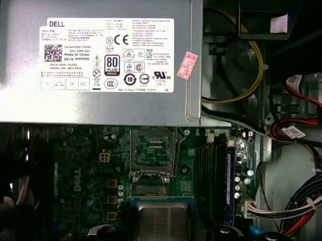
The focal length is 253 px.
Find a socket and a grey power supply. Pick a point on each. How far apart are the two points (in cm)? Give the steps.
Socket: at (152, 151), depth ≈ 28.6 cm
Grey power supply: at (91, 52), depth ≈ 14.4 cm
Gap in the image plane ≈ 8.7 cm
Depth gap = 28.6 - 14.4 = 14.2 cm
Total distance = √(gap in the image plane² + depth gap²) = √(8.7² + 14.2²) = 16.7 cm
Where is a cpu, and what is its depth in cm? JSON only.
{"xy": [162, 230], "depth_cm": 14.7}
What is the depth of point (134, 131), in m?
0.286
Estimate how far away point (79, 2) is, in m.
0.144
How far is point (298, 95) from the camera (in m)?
0.224
